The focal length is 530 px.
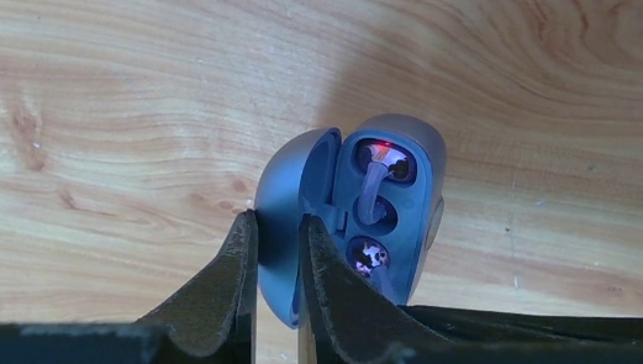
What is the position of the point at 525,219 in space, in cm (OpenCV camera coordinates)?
(7.1, 1.3, 19.4)

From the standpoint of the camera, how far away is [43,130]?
0.21m

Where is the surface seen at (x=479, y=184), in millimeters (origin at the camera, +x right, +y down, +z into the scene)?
(55, 1, 191)

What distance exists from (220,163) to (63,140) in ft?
0.22

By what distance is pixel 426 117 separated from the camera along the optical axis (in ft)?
0.60

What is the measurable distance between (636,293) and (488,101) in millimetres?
91

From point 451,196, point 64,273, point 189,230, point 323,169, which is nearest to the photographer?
point 323,169

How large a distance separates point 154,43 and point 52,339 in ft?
0.56

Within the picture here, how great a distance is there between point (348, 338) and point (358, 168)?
0.08 metres

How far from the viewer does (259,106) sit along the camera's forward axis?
19.1 centimetres

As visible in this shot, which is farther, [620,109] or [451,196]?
[451,196]

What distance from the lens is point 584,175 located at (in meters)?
0.18

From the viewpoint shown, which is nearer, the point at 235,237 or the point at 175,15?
the point at 235,237

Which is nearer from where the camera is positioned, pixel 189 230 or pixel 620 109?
pixel 620 109

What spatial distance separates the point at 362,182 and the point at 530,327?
0.05m

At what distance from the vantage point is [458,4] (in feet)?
0.55

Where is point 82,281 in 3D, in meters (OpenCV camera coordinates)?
(-0.111, 0.046, 0.240)

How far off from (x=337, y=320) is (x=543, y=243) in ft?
0.46

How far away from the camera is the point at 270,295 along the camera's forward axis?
151mm

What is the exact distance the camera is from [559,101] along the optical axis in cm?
17.5

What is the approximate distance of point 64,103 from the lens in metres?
0.20

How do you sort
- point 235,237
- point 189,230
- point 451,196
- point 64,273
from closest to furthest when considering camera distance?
1. point 235,237
2. point 451,196
3. point 189,230
4. point 64,273

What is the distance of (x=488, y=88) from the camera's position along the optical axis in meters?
0.18
